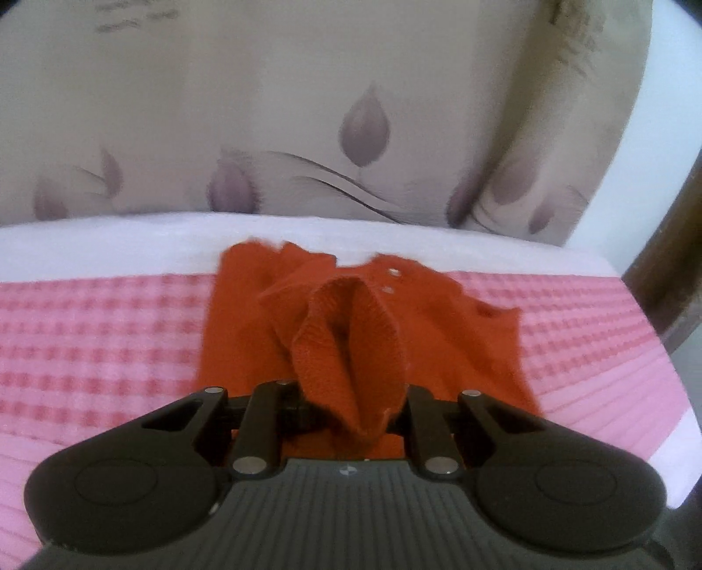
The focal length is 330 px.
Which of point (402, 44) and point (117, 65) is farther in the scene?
point (402, 44)

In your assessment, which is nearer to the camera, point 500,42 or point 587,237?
point 500,42

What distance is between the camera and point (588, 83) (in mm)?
255

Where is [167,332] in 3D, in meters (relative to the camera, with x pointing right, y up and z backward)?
(-0.142, -0.029, -0.232)

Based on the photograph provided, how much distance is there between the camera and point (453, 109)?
0.973ft

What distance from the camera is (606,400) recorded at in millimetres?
266

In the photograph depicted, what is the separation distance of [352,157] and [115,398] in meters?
0.31

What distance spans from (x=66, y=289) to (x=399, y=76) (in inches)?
14.68

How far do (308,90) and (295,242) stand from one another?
0.495 ft

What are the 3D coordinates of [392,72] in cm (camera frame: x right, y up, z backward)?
(4.3, 21.2, -25.9)

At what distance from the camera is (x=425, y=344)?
0.853 ft

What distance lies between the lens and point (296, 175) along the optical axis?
1.087 ft

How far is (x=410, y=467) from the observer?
62 millimetres

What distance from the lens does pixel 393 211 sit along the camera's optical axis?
1.283 ft

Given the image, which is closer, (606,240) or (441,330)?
(441,330)

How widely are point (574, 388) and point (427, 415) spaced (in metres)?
0.29

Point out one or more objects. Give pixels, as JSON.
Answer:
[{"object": "sleeve cuff", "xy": [351, 351]}]

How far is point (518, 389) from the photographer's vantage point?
9.48 inches
